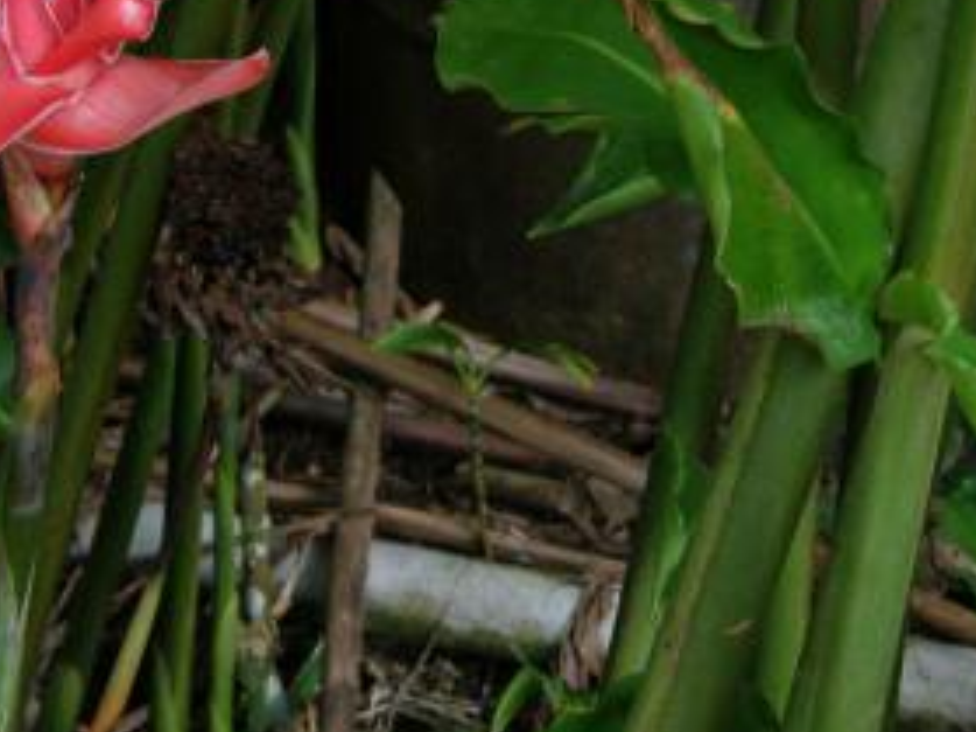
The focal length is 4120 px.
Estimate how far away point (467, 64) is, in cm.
112.4
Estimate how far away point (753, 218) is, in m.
1.005
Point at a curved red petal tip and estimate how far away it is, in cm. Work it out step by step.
Pixel: (141, 99)
Edges: (26, 141), (267, 57)
Span in pixels = sqrt((267 - 26)^2 + (141 - 57)^2) = 255 px
Real span ≈ 6.3 cm
Distance from the camera = focal length * real span / span in pixels = 4120 * 6.3 / 255 = 101.8 cm
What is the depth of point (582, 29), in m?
1.121
